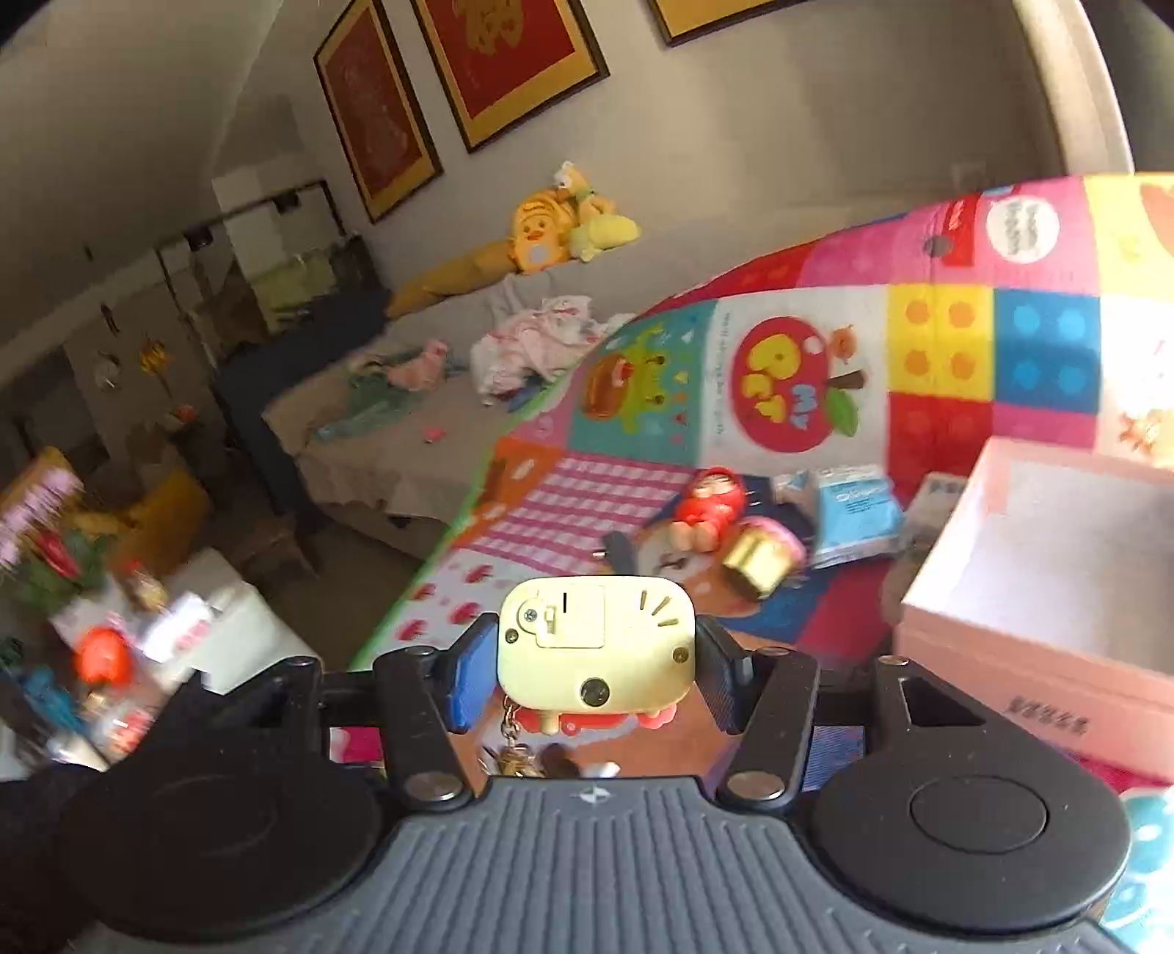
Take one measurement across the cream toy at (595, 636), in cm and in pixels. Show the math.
True size ≈ 3.5 cm
Edges: (594, 575), (598, 716)
Size in pixels = √((598 - 594)² + (716 - 575)²) = 141 px
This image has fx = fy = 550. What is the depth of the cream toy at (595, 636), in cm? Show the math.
Distance = focal length · true size / size in pixels = 550 · 3.5 / 141 = 13.7 cm
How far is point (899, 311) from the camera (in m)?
0.404
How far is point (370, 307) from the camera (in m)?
2.305
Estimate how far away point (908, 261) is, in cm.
39.7
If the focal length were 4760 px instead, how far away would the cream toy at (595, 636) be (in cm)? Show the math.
Distance = focal length · true size / size in pixels = 4760 · 3.5 / 141 = 118.2 cm
